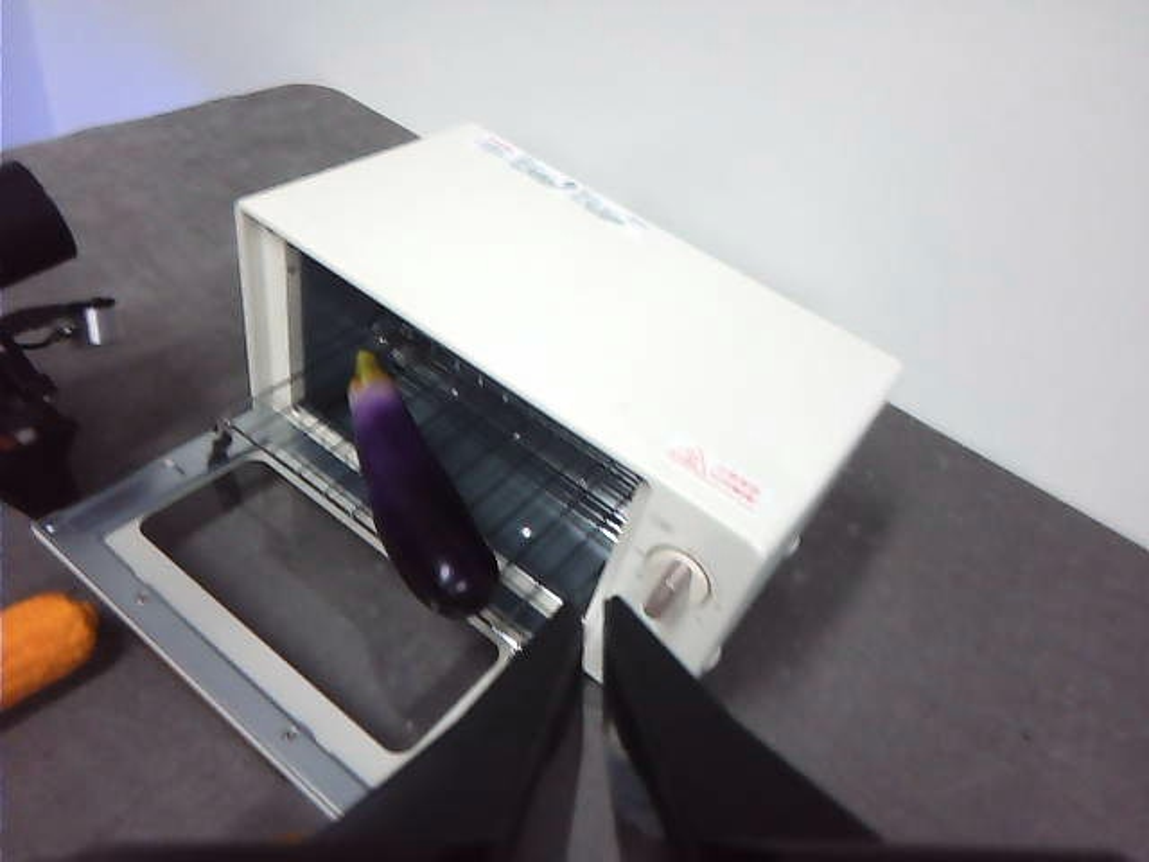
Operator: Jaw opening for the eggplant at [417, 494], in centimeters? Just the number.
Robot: 4.5
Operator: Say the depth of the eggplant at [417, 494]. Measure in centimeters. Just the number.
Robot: 45.2
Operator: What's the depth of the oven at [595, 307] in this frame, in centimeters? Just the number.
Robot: 46.9
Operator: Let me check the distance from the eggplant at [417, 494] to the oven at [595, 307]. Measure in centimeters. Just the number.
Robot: 14.7
